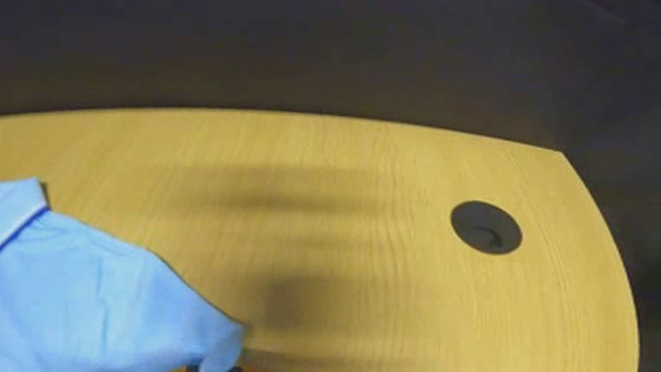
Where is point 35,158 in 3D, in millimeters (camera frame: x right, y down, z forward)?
(-262, -43, 244)

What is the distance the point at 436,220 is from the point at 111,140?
0.286 m

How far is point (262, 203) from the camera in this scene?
0.811 feet

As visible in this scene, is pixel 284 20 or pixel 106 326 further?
pixel 284 20

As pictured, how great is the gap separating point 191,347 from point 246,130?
0.709ft

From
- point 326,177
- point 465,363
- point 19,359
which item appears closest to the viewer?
point 19,359

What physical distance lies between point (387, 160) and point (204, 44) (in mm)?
189

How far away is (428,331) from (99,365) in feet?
0.629

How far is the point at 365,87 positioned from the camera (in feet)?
1.047

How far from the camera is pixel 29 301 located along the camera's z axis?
5.53 inches

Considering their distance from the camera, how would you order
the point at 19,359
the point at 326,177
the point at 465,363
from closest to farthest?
the point at 19,359 → the point at 465,363 → the point at 326,177

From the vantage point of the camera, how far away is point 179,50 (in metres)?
0.263

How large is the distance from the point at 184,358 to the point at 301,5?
0.274 metres

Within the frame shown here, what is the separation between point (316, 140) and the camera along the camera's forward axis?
312mm

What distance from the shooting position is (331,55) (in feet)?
0.931

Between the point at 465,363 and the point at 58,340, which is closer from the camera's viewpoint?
the point at 58,340

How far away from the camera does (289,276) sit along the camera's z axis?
0.208 meters

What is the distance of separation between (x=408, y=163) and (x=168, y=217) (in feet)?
0.683

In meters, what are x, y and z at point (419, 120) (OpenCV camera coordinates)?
(0.099, -0.080, 0.360)

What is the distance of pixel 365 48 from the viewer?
0.276 meters

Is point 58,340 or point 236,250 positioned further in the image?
point 236,250

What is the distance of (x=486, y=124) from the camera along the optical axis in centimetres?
35.8

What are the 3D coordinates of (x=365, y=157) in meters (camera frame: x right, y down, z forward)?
(0.031, -0.029, 0.307)
